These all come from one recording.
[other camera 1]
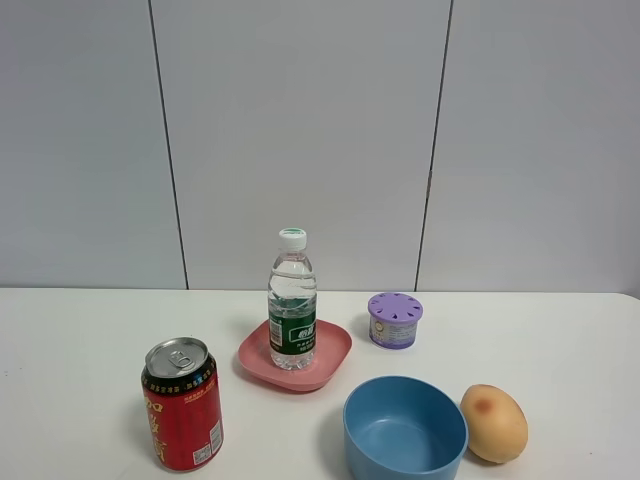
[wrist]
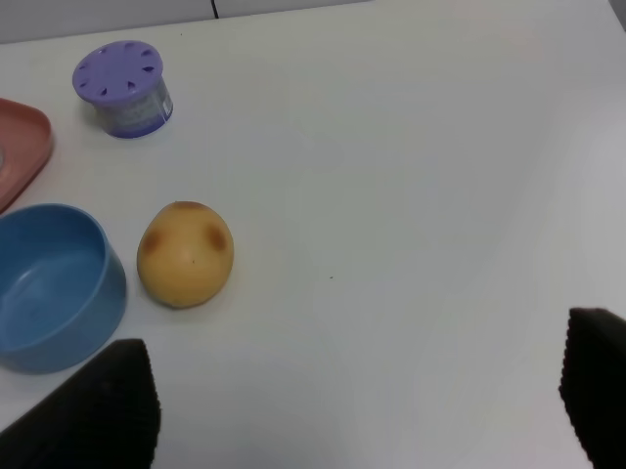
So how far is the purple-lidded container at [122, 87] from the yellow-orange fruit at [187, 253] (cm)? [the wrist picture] 19.0cm
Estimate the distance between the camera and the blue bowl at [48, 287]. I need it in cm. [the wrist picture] 44.6cm
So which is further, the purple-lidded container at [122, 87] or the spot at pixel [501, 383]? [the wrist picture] the purple-lidded container at [122, 87]
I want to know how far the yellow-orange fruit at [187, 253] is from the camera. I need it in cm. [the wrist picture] 38.4cm
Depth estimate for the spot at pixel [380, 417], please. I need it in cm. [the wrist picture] 36.8cm
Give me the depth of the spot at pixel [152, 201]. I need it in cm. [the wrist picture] 49.2cm
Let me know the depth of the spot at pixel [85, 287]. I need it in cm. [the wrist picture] 44.3cm
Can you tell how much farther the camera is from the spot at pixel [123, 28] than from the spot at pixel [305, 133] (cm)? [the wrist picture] 11.7cm
